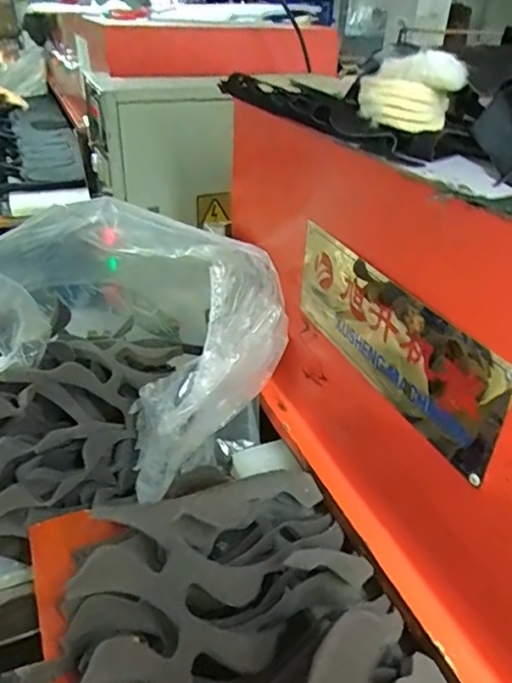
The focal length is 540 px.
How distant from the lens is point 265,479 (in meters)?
0.531

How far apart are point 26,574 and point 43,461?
124mm

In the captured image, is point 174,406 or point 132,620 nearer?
point 132,620

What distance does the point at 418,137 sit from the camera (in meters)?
0.443

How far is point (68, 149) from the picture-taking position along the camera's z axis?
1513mm

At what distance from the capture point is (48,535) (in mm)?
615

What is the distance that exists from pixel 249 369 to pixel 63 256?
325 millimetres

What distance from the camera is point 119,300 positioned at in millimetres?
822

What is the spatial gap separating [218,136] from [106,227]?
0.478 metres

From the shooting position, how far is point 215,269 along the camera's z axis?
1.966ft

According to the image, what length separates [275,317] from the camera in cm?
61.2

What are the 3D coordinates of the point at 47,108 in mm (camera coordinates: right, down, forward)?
(-720, -802, 1870)

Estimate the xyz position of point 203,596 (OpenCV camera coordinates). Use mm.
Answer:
(-44, 213, 453)

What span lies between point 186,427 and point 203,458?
11.7cm

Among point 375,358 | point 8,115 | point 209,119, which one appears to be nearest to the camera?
point 375,358

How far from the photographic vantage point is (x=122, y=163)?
1090 mm

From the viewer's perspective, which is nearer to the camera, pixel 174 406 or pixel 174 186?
pixel 174 406

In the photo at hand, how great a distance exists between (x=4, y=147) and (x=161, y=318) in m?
1.189

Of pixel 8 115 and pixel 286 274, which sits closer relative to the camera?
pixel 286 274

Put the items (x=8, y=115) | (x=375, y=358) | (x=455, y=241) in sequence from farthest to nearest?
(x=8, y=115), (x=375, y=358), (x=455, y=241)

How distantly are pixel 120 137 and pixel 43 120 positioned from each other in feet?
3.476

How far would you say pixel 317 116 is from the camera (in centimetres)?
51.6

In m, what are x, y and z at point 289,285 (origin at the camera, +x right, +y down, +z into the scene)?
(0.040, -0.068, 0.652)
